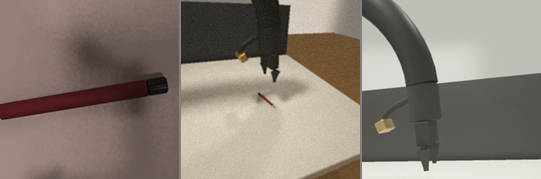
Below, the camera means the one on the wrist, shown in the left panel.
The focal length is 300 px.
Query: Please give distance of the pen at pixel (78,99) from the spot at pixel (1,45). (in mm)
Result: 50 mm
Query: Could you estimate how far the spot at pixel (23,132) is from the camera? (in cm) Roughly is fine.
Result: Maybe 18 cm.
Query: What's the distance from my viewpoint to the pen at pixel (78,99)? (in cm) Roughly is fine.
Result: 16 cm or so.
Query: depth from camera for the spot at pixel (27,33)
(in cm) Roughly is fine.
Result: It's roughly 16 cm from the lens.
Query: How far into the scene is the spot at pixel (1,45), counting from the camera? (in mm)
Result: Estimated at 166 mm.
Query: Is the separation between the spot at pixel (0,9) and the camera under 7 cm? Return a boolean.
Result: false
